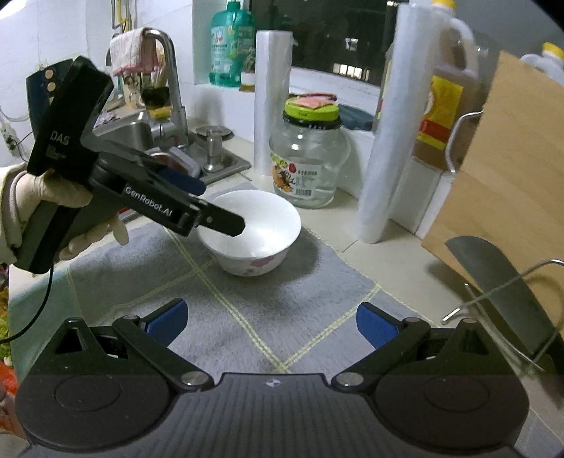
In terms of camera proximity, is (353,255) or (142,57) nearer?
(353,255)

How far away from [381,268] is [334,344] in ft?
0.404

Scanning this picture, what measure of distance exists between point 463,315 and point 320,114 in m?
0.306

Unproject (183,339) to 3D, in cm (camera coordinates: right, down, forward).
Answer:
(-8.4, 9.5, 21.9)

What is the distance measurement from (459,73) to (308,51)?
379mm

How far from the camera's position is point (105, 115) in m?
0.745

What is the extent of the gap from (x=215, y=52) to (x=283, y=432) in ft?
2.374

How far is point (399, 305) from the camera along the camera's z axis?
0.259 m

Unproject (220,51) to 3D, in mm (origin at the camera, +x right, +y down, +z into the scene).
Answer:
(-132, -469, 517)

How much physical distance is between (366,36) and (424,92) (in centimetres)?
30.4

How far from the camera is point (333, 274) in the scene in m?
0.286

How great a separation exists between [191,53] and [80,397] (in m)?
0.773

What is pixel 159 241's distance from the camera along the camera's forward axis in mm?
310

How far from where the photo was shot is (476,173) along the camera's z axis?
196mm

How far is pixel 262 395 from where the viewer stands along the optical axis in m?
0.047

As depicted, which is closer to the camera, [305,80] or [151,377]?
[151,377]

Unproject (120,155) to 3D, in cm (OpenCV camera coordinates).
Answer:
(-11.6, -6.3, 16.3)

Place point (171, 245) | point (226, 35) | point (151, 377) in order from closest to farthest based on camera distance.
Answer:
point (151, 377), point (171, 245), point (226, 35)

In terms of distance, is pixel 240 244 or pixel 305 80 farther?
pixel 305 80

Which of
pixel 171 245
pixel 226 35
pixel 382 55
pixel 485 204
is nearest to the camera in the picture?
pixel 485 204

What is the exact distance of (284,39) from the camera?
0.292m

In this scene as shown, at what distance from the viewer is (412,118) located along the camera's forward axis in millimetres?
215

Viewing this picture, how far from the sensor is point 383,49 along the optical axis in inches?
14.04
